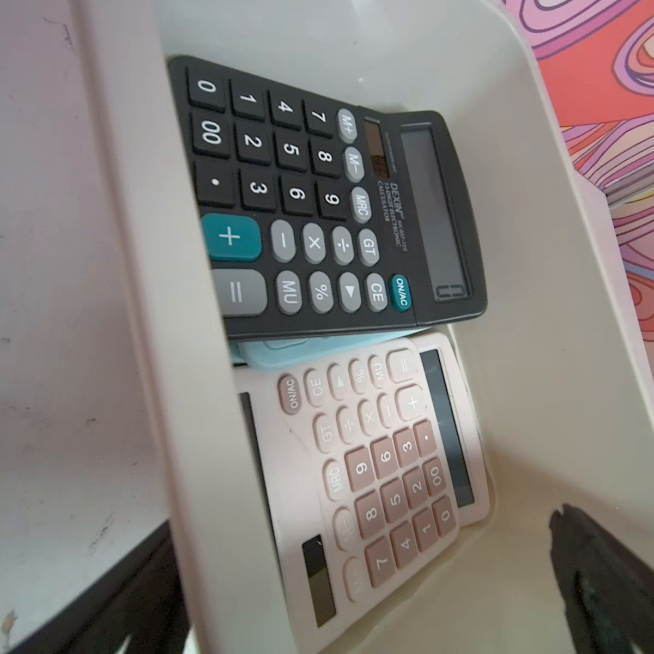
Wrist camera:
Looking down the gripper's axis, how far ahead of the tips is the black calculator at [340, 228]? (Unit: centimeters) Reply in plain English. Projected onto the approach axis, the distance from the fingertips to the black calculator at [340, 228] comes to 10.9 cm.
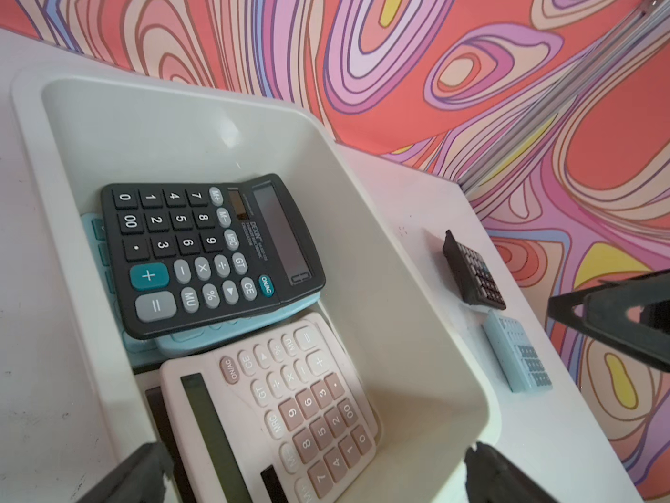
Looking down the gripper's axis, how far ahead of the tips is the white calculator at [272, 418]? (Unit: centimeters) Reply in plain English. Projected onto the approach axis, the distance from the fingertips to the white calculator at [272, 418] comes to 8.9 cm.
